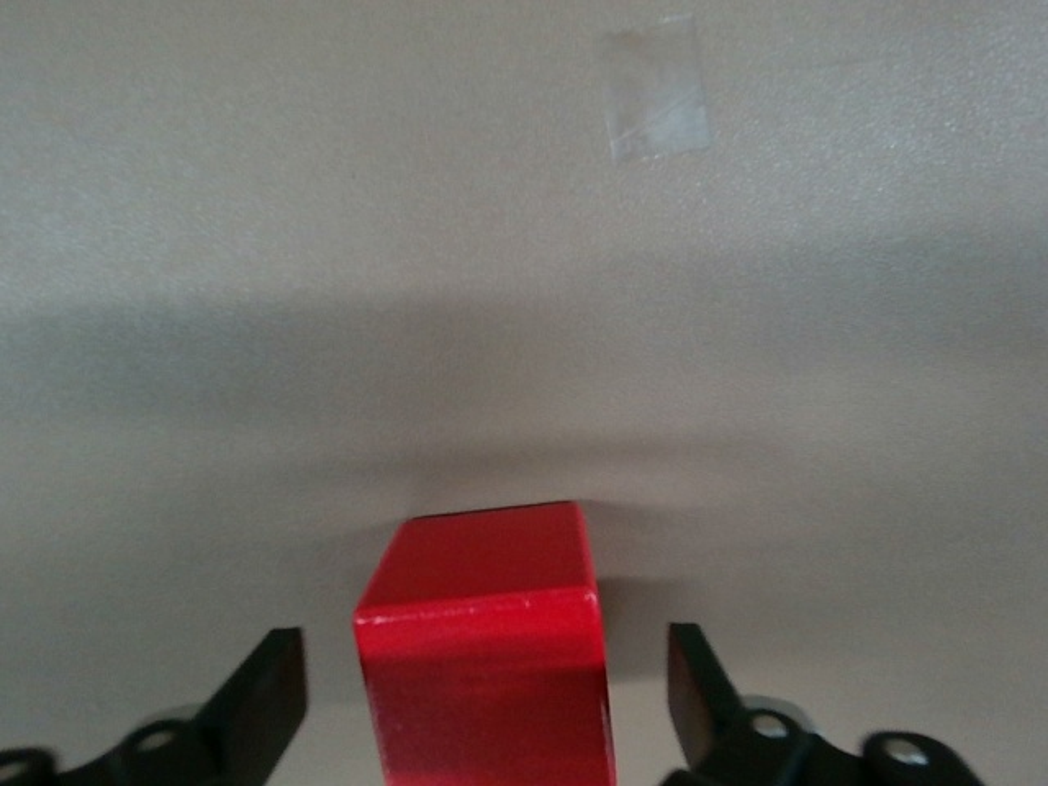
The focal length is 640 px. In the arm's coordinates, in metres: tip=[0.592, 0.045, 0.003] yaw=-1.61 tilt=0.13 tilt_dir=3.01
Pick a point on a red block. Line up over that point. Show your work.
Red block: at (487, 655)
Spot straight below the gripper: (489, 640)
Error right in the picture ~ 0.003 m
Error up in the picture ~ 0.020 m, after correcting for the viewing angle (in raw pixels, the point is below the landing spot)
Picture right, in the arm's axes = (cos(yaw), sin(yaw)) = (cos(-1.61), sin(-1.61)) = (-0.039, -0.999)
Picture up, in the arm's axes = (-sin(yaw), cos(yaw)) = (0.999, -0.039)
Move = error right * picture right + error up * picture up = 0.003 * (-0.039, -0.999) + 0.020 * (0.999, -0.039) = (0.020, -0.004) m
Target = tip + move = (0.592, 0.045) + (0.020, -0.004) = (0.612, 0.041) m
Distance to move = sqrt(0.020**2 + (-0.004)**2) = 0.02040 m
Already lined up (within 0.02 m)? 0.02040 >= 0.02, so no
